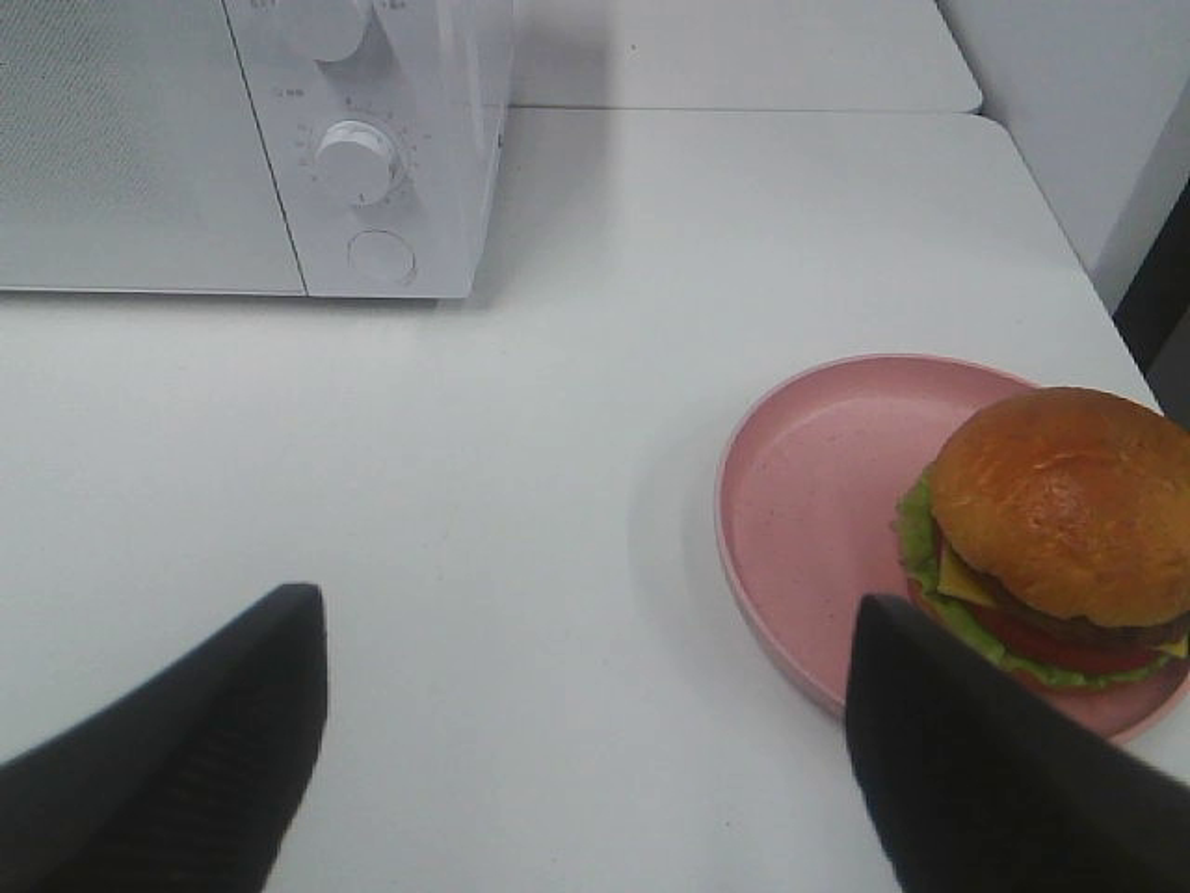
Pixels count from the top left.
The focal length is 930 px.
- If the burger at pixel <1044, 529> is nudged a bit to the right in the camera view, does the horizontal gap between it and the round button at pixel <378, 252> shrink? Format: JSON
- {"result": "no"}
- Suppose a light puff of air blows the round button at pixel <378, 252> slightly toward the camera's left. Do the round button at pixel <378, 252> and the burger at pixel <1044, 529> end up further apart or closer together? Format: JSON
- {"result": "further apart"}
- Does the round button at pixel <378, 252> fail to be farther from the camera than the burger at pixel <1044, 529>? Format: JSON
- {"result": "no"}
